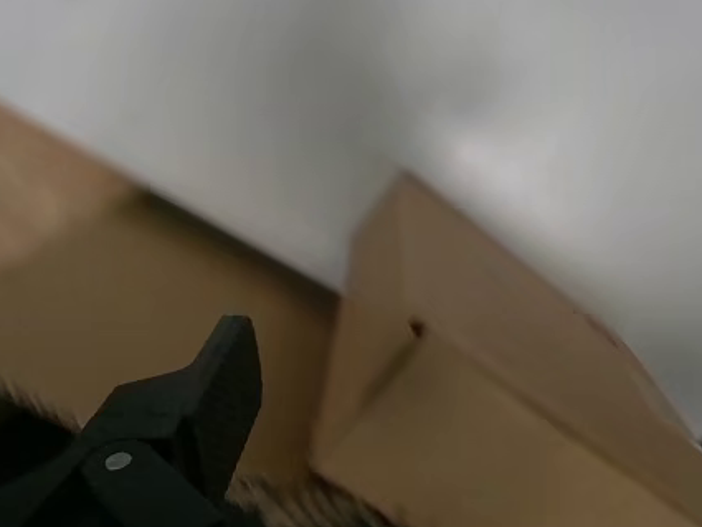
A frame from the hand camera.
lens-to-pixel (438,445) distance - 0.189 metres
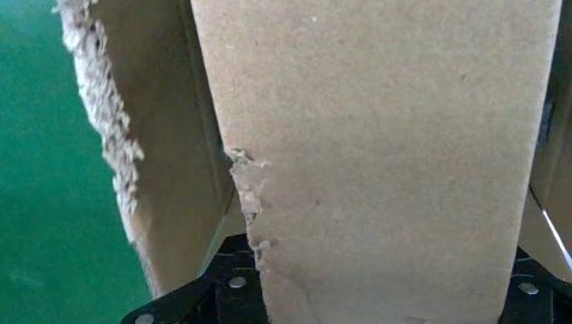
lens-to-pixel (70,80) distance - 0.937 metres
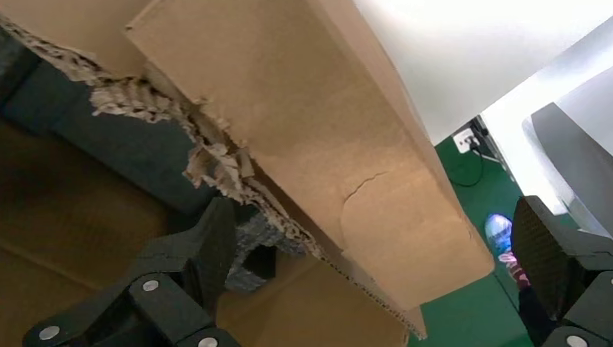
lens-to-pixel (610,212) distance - 0.606 metres
